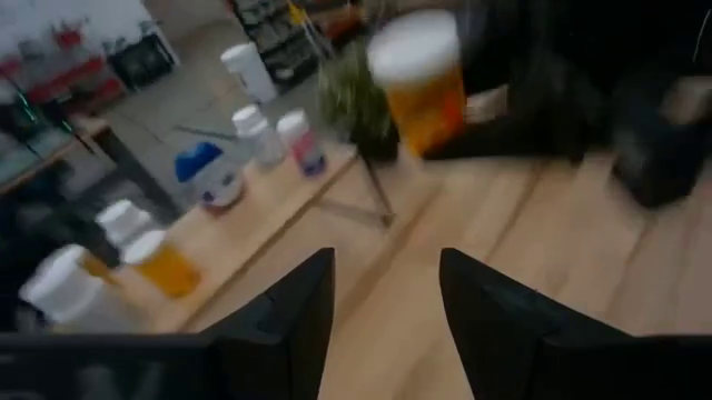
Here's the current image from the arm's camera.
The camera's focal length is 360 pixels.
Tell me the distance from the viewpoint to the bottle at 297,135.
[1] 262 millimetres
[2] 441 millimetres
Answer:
2
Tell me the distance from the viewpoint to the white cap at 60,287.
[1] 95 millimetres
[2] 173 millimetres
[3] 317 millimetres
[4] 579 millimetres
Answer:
3
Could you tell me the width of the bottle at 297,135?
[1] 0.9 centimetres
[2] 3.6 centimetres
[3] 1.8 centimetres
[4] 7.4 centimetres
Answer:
2
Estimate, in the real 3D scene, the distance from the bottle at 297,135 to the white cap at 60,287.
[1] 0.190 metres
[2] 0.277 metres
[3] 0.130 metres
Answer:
2
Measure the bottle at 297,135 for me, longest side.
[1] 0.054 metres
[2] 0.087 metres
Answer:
2
